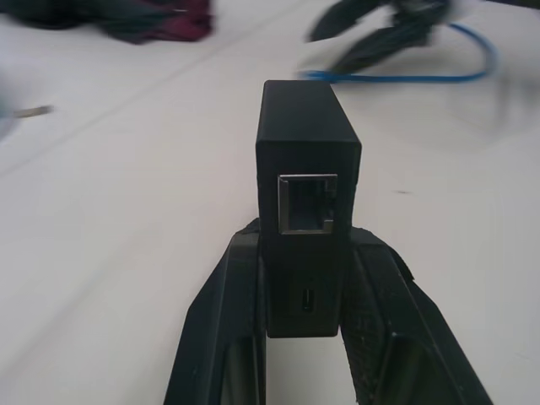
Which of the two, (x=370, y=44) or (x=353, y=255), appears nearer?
(x=353, y=255)

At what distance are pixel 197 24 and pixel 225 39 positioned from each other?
39 mm

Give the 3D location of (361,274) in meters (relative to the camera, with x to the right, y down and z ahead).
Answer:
(0.019, 0.015, 0.069)

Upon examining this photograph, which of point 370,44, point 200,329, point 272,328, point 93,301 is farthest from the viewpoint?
point 370,44

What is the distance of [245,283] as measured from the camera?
66 mm

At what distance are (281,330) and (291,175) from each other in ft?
0.134

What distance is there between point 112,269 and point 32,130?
163 millimetres

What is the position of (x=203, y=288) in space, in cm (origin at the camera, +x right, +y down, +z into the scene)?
(-1.3, 1.7, 6.7)

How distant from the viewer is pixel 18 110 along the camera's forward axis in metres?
0.278

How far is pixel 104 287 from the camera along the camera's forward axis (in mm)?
173

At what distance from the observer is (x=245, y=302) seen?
62 mm

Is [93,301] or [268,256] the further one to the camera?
[93,301]

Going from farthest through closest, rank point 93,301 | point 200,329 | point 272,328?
point 93,301, point 272,328, point 200,329

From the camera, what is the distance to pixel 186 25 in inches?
14.40

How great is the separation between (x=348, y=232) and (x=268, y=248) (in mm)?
18

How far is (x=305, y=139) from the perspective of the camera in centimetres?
6.6

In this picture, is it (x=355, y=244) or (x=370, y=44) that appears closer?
(x=355, y=244)

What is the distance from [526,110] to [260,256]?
33.6cm

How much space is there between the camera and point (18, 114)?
27.5 cm

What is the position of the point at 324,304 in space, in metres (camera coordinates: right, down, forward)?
(0.013, 0.024, 0.079)

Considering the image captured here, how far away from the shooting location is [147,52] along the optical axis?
370 mm

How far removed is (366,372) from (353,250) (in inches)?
1.00

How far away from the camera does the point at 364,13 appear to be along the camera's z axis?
0.276 meters
